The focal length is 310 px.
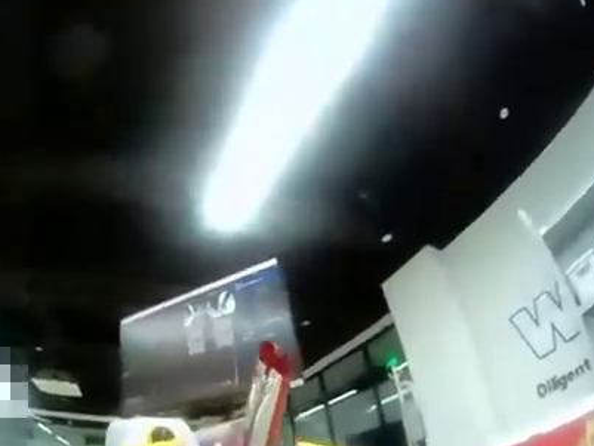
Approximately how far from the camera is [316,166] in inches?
85.59

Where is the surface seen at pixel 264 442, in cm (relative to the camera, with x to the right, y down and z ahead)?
(-0.9, 7.9, 9.3)

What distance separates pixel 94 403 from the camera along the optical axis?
3.848 metres

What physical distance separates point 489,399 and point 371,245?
1.680 metres

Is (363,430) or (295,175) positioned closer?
(295,175)

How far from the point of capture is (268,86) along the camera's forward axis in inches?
59.88

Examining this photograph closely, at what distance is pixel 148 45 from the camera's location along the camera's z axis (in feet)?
4.610

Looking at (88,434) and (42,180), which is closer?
(42,180)

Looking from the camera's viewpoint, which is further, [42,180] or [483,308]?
[483,308]

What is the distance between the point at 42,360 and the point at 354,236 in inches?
164.61

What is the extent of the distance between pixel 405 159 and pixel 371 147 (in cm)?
30.4

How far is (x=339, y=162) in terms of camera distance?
218.0 cm

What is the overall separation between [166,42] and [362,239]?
2.114 metres

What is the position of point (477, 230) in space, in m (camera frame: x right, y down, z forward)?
(1.705, -0.033, 2.608)

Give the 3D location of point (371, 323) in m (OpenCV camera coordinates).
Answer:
(0.967, 1.220, 3.748)

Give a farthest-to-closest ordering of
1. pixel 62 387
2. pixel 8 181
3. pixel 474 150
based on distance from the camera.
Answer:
pixel 62 387
pixel 474 150
pixel 8 181

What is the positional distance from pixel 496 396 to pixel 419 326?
3.241 ft

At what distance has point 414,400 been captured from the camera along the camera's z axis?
216.7 centimetres

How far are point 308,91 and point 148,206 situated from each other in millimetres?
1349

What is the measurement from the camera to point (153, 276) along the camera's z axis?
2486mm

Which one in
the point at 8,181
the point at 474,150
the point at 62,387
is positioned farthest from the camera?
the point at 62,387

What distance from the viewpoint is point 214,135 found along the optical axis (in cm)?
187.5

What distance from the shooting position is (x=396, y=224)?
104.38 inches
